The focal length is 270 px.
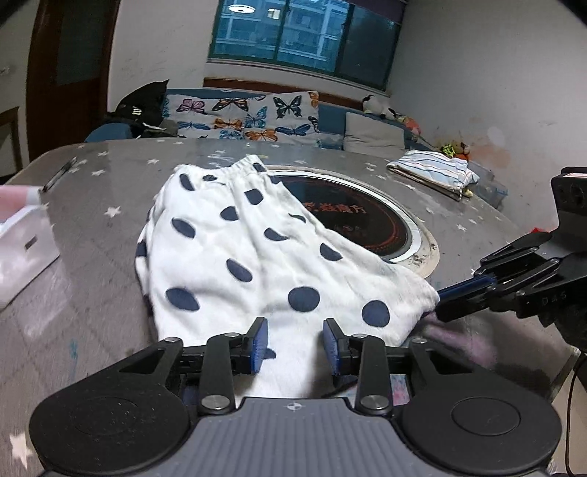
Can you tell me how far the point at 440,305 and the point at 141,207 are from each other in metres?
0.325

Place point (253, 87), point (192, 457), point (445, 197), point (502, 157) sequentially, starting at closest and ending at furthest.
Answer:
point (192, 457) → point (445, 197) → point (502, 157) → point (253, 87)

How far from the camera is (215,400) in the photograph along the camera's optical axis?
0.061m

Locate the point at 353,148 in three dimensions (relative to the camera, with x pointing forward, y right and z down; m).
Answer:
(2.095, 0.472, -0.907)

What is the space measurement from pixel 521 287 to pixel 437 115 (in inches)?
109.19

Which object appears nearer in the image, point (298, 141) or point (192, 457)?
point (192, 457)

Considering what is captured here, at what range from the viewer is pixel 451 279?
0.937ft

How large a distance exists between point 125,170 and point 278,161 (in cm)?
28.2

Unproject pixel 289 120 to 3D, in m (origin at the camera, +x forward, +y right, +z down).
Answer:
(1.859, -0.047, -1.030)

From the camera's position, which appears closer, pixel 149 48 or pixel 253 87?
pixel 149 48

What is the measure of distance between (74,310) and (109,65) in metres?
2.301

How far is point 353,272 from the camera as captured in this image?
0.668 feet

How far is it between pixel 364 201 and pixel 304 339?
1.077 ft

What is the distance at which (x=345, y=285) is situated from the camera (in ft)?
0.632

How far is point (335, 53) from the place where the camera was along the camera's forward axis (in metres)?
2.425

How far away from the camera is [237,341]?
10.7 cm

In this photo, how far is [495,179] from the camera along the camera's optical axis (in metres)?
1.704

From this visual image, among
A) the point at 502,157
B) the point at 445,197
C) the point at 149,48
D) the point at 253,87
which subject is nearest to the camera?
the point at 445,197

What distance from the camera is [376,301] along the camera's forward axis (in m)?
0.185

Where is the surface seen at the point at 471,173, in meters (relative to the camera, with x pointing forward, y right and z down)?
(0.631, 0.500, -0.240)

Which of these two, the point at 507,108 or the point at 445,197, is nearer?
the point at 445,197

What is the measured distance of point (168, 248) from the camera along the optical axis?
0.555ft

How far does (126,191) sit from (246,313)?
27.3 centimetres
